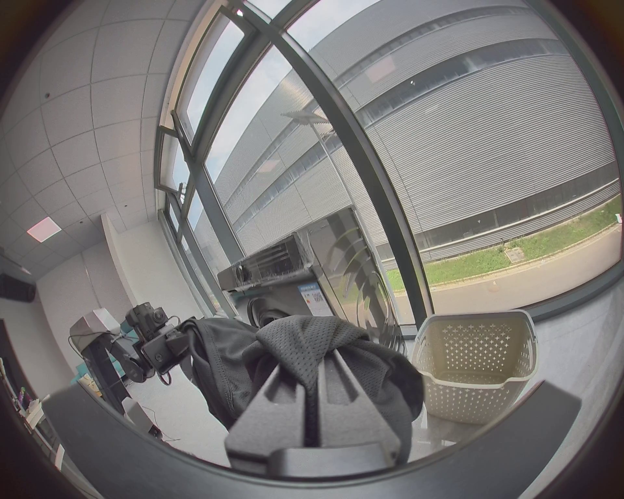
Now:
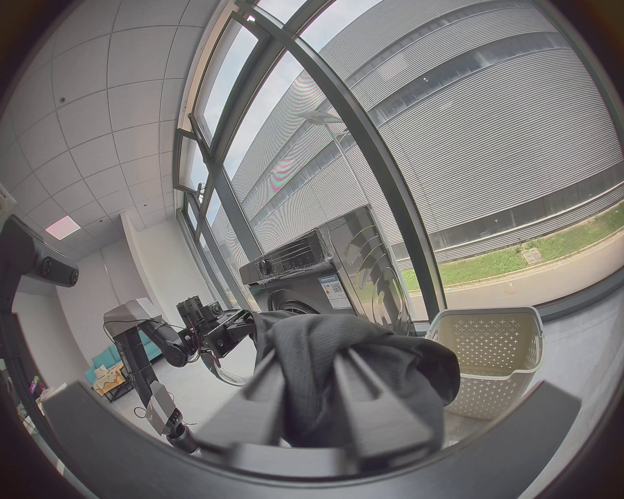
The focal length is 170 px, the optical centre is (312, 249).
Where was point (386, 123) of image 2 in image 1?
[372, 125]
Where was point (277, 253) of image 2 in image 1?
[254, 259]
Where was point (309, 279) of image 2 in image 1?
[288, 288]
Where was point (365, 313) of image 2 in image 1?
[347, 320]
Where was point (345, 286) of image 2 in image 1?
[326, 294]
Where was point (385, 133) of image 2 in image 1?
[371, 134]
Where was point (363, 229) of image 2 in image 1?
[347, 231]
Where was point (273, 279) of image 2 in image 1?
[251, 286]
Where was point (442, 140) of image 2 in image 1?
[429, 141]
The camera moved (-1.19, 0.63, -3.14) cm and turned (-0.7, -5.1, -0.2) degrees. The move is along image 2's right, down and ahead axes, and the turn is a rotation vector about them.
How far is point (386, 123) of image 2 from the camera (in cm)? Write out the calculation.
Same point in image 1: (372, 125)
Lens distortion: too large to triangulate
Estimated depth: about 60.1 cm
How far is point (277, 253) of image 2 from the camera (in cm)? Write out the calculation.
Same point in image 1: (254, 259)
Lens distortion: small
With the camera's turn undone = (254, 259) rotated by (0.7, 5.1, 0.2) degrees = (270, 257)
Shift in x = 270 - 277 = -7 px, too small to triangulate
Estimated depth: about 53.9 cm
